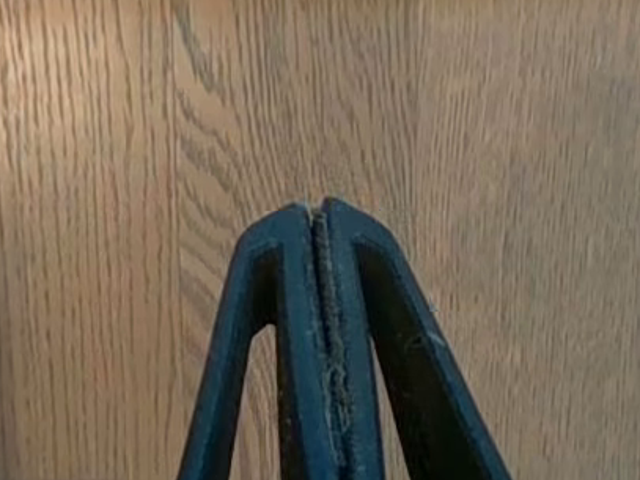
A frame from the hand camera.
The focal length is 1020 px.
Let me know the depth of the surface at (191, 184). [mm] Roughly 530 millimeters from the viewpoint.
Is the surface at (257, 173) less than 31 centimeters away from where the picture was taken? No.
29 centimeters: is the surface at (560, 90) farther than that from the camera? Yes.
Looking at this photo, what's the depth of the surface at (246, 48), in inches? 20.6 inches from the camera.
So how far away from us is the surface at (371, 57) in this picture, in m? 0.526 meters or so.
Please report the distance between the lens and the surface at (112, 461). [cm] It's about 54.6 centimeters away.
